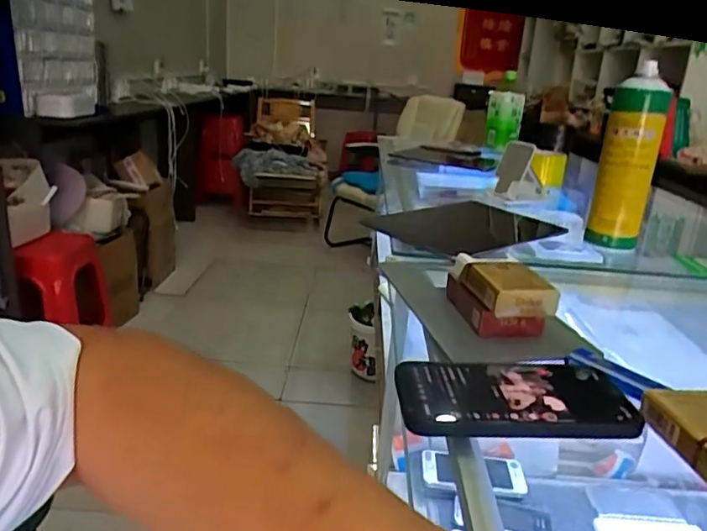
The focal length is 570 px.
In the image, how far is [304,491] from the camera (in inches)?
8.38

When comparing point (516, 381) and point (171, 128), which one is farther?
point (171, 128)

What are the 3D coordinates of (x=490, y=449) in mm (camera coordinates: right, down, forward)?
(82, 109, 341)

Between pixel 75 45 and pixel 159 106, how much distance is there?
57.2cm

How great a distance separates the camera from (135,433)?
28.4 cm

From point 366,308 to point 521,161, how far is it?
1209 millimetres

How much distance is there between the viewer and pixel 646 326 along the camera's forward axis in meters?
1.00

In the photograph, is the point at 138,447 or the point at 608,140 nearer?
the point at 138,447

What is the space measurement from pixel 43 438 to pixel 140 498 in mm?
54

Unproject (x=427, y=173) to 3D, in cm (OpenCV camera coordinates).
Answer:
(19.8, -24.5, 152.8)

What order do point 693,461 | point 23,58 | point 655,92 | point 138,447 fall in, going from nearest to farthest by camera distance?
1. point 138,447
2. point 693,461
3. point 655,92
4. point 23,58

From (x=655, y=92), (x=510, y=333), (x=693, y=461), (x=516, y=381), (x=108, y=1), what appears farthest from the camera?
(x=108, y=1)

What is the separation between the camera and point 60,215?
2.05m

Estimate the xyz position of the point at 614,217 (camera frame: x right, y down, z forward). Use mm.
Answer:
(329, -61, 723)

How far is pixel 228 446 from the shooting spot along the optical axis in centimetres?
24.1

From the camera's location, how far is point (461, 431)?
1.109ft

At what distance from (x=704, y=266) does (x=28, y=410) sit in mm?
722

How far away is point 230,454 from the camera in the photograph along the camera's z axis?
0.784 ft

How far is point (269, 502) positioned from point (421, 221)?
2.247ft

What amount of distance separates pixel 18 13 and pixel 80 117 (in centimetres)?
36.4

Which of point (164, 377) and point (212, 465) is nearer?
point (212, 465)

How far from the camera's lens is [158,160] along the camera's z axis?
107.40 inches

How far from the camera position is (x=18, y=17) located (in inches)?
65.99
